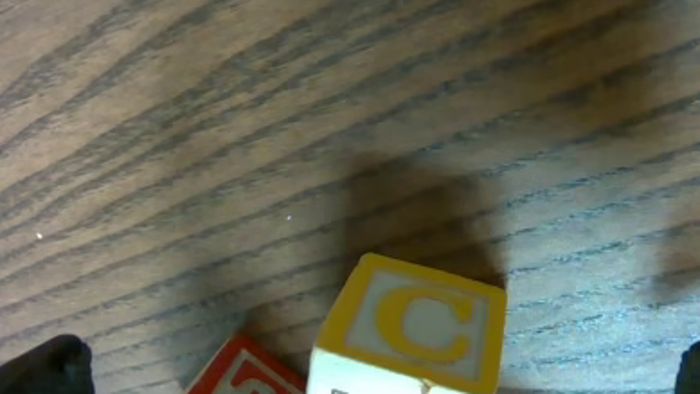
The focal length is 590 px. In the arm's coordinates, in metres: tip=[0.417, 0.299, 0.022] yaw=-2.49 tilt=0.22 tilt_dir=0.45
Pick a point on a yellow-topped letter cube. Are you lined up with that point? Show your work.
Yellow-topped letter cube: at (409, 346)
Going straight down, the gripper lands at: (396, 370)
Gap right in the image ≈ 0.002 m
Gap up in the image ≈ 0.002 m
Image right, in the arm's axes = (cos(yaw), sin(yaw)) = (cos(-2.49), sin(-2.49)) = (-0.795, -0.606)
Image up, in the arm's axes = (-sin(yaw), cos(yaw)) = (0.606, -0.795)
Move = gap right * image right + gap up * image up = 0.002 * (-0.795, -0.606) + 0.002 * (0.606, -0.795) = (0.000, -0.003) m
Goal = tip + move = (0.417, 0.299) + (0.000, -0.003) = (0.417, 0.296) m
Length of the move = sqrt(0.000^2 + (-0.003)^2) = 0.003 m
Lined up (within 0.02 m)? 0.003 < 0.02, so yes
